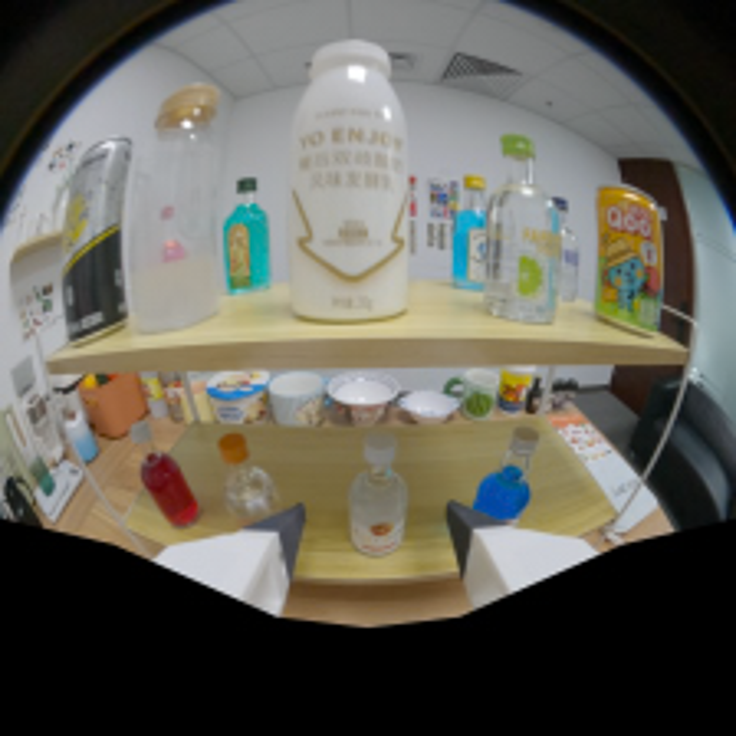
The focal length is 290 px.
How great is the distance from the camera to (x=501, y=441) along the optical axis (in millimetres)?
298

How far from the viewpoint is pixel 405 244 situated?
10.7 centimetres

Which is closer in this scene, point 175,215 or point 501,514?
point 175,215

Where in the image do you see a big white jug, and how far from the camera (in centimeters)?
[349, 185], 8.5 centimeters

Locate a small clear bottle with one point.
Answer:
[376,497]

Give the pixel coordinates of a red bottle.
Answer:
[169, 487]

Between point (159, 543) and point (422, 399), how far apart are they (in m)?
0.58

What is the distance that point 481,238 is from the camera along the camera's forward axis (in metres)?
0.19

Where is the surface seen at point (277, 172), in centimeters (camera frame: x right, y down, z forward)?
(-61.3, -134.1, 153.1)

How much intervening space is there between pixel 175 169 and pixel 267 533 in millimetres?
161

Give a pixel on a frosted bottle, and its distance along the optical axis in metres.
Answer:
(175, 215), 0.092 metres

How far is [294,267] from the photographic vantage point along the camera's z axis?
106 millimetres

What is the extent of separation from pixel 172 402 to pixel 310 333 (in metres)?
0.66

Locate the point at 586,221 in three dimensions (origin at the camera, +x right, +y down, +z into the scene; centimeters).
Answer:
(183.4, -124.9, 160.3)

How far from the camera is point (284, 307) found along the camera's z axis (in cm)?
14.4

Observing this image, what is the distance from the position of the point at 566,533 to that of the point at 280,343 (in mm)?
258

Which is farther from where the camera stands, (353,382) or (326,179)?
(353,382)

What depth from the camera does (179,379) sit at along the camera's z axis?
0.57m

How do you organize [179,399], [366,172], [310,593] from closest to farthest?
[366,172] → [310,593] → [179,399]

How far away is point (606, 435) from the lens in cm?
154.0

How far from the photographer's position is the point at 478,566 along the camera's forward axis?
79 millimetres

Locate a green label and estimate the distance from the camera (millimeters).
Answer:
[530, 277], 104 millimeters

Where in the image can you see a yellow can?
[629,257]
